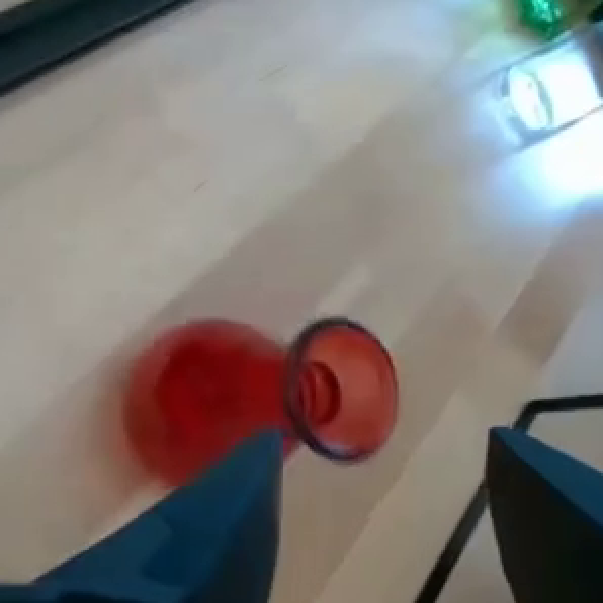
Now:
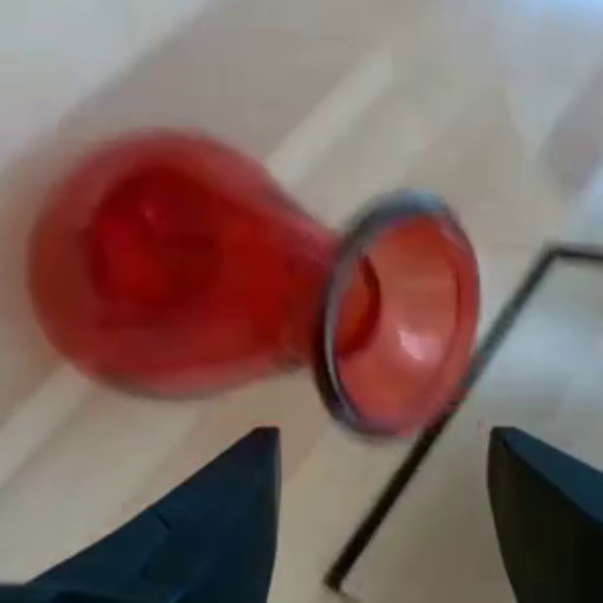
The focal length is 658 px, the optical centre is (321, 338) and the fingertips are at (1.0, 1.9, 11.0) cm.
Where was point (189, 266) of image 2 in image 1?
[216, 395]
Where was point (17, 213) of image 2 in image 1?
[111, 389]
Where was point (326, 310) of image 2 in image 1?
[289, 391]
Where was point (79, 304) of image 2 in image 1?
[156, 432]
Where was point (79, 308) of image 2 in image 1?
[156, 434]
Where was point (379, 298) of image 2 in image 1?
[338, 391]
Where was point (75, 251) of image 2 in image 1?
[152, 401]
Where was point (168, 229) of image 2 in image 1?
[203, 377]
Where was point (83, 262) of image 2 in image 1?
[157, 406]
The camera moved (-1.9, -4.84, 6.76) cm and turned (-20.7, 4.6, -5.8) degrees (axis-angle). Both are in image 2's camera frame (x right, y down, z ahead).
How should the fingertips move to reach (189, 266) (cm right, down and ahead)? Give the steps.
In image 1: (216, 395)
Lens distortion: small
With the camera's turn undone = (216, 395) rotated by (20.7, -4.6, 5.8) degrees = (162, 137)
Parallax in y = 137 - 266 = -129 px
Pixels from centre = 137 - 338 = -201 px
Depth = (focal length * move down - pixels from centre * move ahead) / parallax = (658 * (-4.84) - (-201) * 6.76) / (-129) = (-3184.72 - (-1358.76)) / (-129) = -1825.96 / (-129) = 14.2 cm
Right of the camera = (x - centre x) * depth / focal length = (189 - 321) * 14.2 / 658 = -2.8 cm
Down from the camera = (y - centre y) * depth / focal length = (266 - 338) * 14.2 / 658 = -1.6 cm
From the fingertips = (right, down, depth) - fingertips = (-2.8, -1.6, 14.2) - (1.0, 1.9, 11.0) = (-3.8, -3.5, 3.2) cm
Would the fingertips close on that exact spot? no
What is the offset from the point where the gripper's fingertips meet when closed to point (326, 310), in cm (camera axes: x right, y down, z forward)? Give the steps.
In image 1: (289, 391)
Lens distortion: small
With the camera's turn undone = (289, 391) rotated by (20.7, -4.6, 5.8) degrees = (240, 141)
Parallax in y = 141 - 310 = -169 px
Pixels from centre = 141 - 338 = -197 px
Depth = (focal length * move down - pixels from centre * move ahead) / parallax = (658 * (-4.84) - (-197) * 6.76) / (-169) = (-3184.72 - (-1331.72)) / (-169) = -1853 / (-169) = 11.0 cm
Right of the camera = (x - centre x) * depth / focal length = (326 - 321) * 11.0 / 658 = 0.1 cm
Down from the camera = (y - centre y) * depth / focal length = (310 - 338) * 11.0 / 658 = -0.5 cm
From the fingertips = (right, down, depth) - fingertips = (0.1, -0.5, 11.0) - (1.0, 1.9, 11.0) = (-0.9, -2.4, 0.0) cm
Would the fingertips close on that exact spot? no
